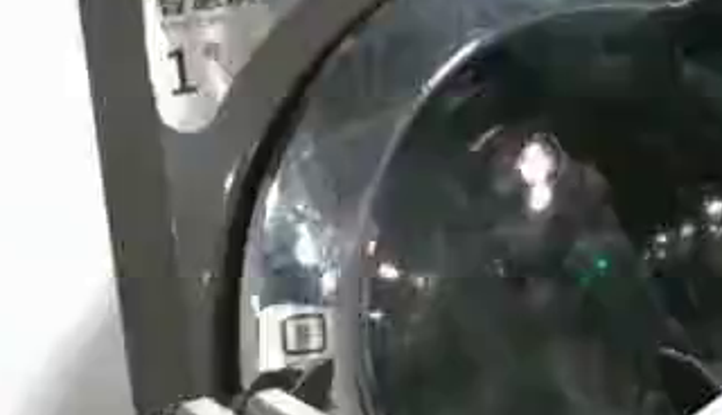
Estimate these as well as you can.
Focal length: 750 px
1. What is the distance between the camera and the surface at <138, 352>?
Depth: 501 mm.
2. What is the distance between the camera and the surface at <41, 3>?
Depth: 1344 mm.
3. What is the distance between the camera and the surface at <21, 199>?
Depth: 1287 mm.
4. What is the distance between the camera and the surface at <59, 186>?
Depth: 1295 mm.
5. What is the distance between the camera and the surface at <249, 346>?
Depth: 478 mm.
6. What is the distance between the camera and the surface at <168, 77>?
Depth: 516 mm.
